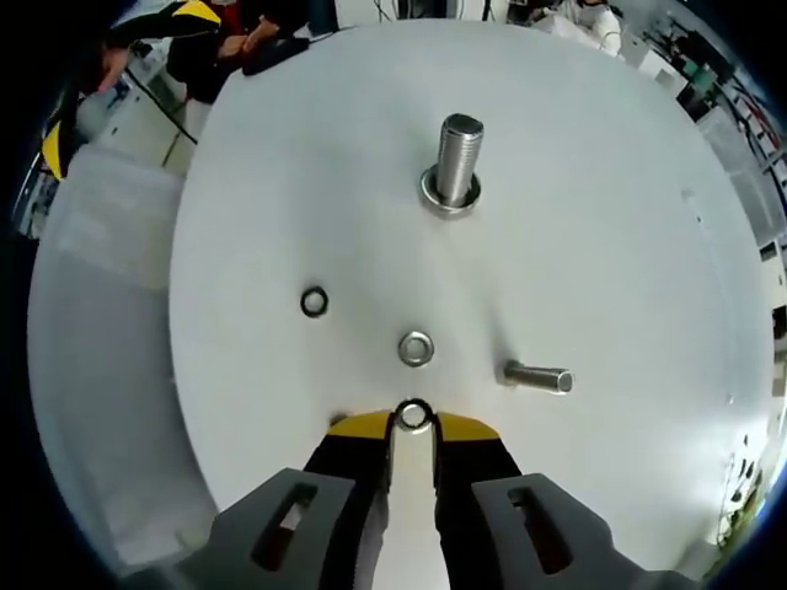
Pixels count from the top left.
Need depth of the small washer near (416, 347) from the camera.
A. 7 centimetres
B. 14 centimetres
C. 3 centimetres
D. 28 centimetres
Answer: B
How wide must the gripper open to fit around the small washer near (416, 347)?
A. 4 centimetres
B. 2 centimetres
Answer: B
